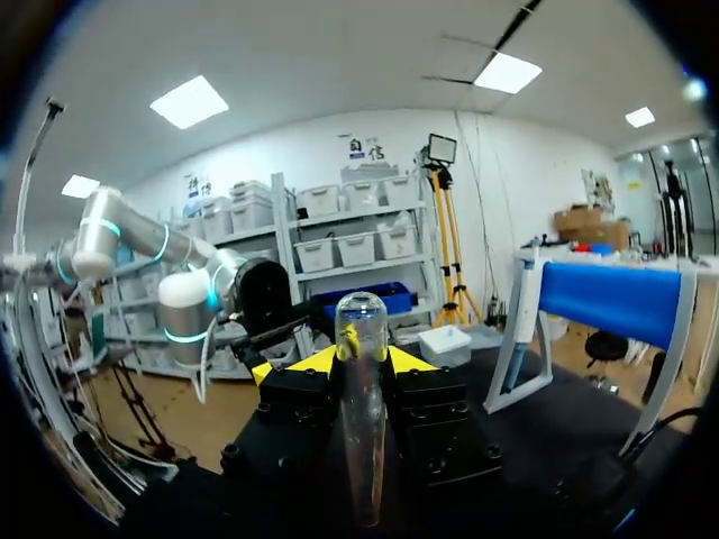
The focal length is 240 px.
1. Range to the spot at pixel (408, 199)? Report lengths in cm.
It's about 182.7 cm away.
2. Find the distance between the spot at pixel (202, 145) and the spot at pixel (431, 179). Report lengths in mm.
That's roughly 2640 mm.
